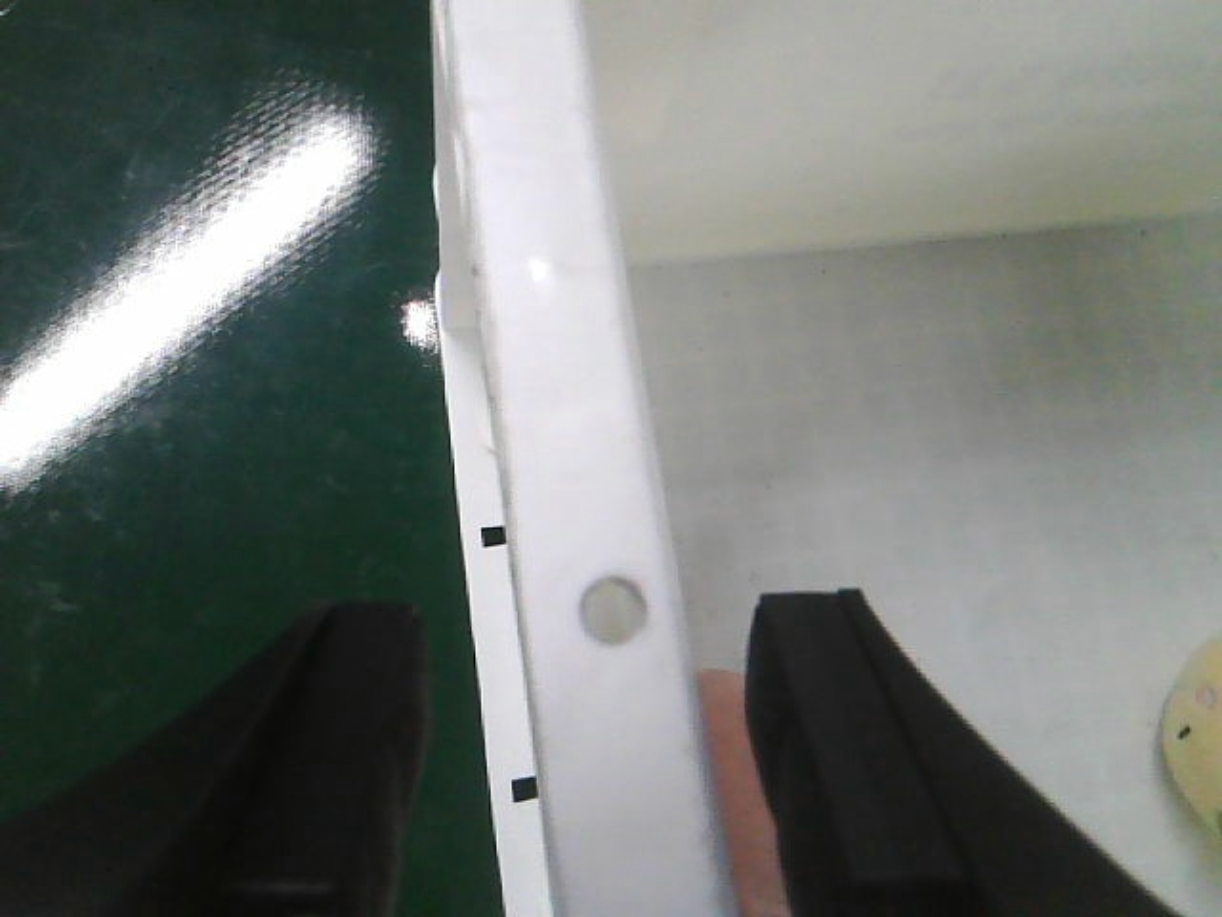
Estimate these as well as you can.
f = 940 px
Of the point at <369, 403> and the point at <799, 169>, the point at <369, 403> is lower.
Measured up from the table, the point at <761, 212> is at 4.6 centimeters.
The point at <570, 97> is 22.8 centimeters above the table.
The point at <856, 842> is 24.6 centimeters above the table.
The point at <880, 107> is 10.4 centimeters above the table.
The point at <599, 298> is 22.8 centimeters above the table.
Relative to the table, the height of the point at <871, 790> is 24.2 centimeters.
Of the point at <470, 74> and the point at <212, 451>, the point at <470, 74> is higher.
